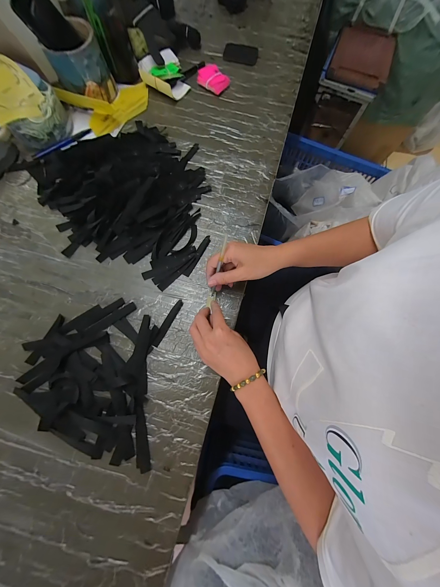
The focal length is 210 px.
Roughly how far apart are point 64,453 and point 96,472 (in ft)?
0.19

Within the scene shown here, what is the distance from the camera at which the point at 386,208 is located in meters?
0.32

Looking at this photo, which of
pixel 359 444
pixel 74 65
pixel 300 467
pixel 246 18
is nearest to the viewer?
pixel 359 444

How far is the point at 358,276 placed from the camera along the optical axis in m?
0.22

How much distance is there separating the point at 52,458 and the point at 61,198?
17.92 inches

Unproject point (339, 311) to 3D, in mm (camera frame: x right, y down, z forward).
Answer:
(125, 19, 223)

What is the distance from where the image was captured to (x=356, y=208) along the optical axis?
1.837 ft

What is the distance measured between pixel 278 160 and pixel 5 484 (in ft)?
2.46

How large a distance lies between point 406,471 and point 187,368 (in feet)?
0.94

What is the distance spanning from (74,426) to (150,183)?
44.2cm

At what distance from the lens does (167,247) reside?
16.39 inches

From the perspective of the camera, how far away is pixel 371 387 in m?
0.17

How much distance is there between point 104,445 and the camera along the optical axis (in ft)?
1.08

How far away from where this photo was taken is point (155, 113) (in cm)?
50.7

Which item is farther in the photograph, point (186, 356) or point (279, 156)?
point (279, 156)

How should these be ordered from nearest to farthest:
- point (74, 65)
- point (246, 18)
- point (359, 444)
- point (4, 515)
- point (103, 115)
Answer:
point (359, 444)
point (4, 515)
point (74, 65)
point (103, 115)
point (246, 18)

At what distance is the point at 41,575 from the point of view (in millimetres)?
292

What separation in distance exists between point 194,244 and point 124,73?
1.542 ft

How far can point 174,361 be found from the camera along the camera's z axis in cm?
36.7

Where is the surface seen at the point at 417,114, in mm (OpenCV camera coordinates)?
(1067, -966, 1158)

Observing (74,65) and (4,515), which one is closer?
(4,515)

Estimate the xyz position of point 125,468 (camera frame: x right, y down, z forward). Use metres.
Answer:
(-0.141, 0.262, 0.322)
